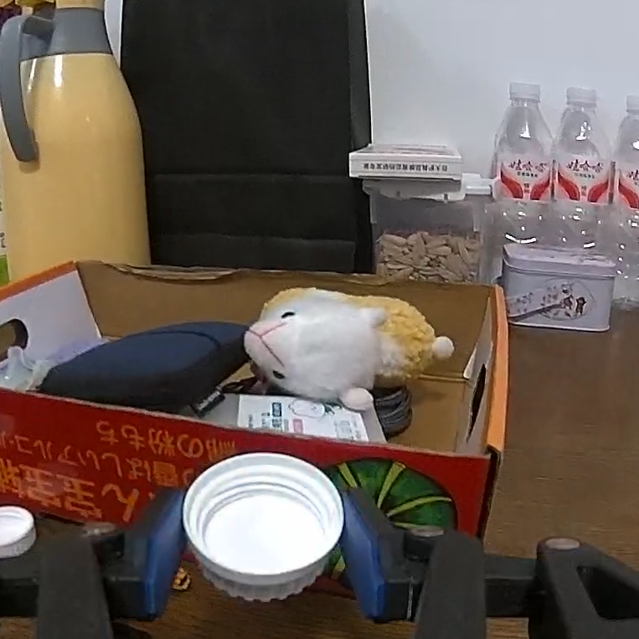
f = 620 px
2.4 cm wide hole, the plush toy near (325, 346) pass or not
no
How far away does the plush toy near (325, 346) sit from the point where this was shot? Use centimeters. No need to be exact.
28
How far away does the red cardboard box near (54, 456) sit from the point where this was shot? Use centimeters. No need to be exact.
25
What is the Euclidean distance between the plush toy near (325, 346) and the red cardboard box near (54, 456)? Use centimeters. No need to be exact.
13
